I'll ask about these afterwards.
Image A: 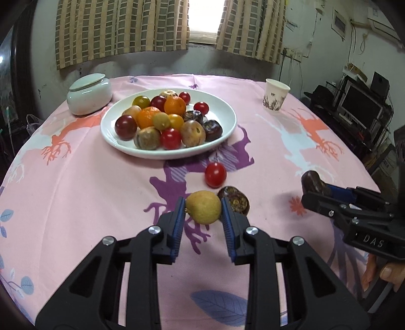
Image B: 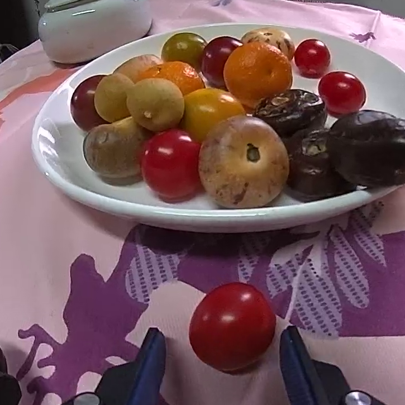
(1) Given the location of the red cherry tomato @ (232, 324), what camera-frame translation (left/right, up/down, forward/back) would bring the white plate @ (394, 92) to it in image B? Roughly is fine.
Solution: Left 0.11 m; down 0.13 m; back 0.09 m.
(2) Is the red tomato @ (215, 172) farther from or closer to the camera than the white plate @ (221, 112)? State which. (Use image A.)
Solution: Closer.
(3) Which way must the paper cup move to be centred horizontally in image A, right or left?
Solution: Left.
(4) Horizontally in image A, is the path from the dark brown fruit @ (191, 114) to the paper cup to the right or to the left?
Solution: Right.
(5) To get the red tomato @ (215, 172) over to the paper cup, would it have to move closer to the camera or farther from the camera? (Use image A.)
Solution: Farther.
